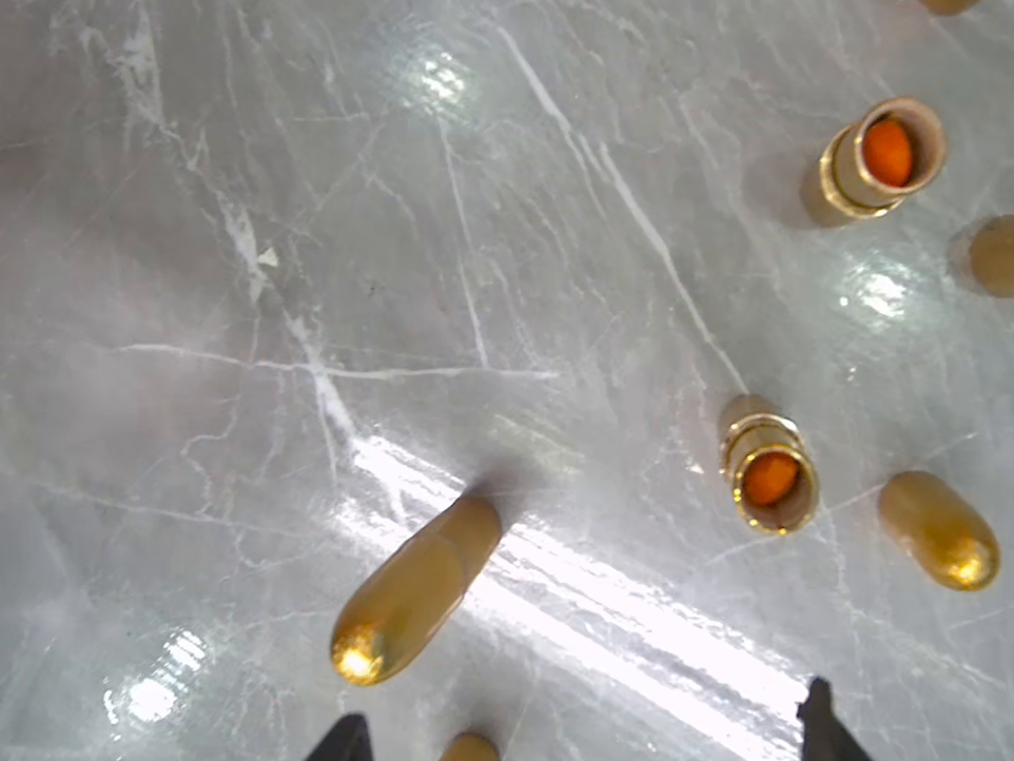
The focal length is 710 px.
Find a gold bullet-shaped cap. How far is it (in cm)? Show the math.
Position in the image: (415, 589)
Endpoints: (384, 563), (446, 617)
Apparent span = √((446 - 384)² + (617 - 563)²) = 82 px
True span ≈ 1.8 cm
Depth = focal length · true span / apparent span = 710 · 1.8 / 82 = 15.6 cm
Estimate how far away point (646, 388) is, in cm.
19.6
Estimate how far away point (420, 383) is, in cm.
20.6
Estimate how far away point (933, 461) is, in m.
0.186
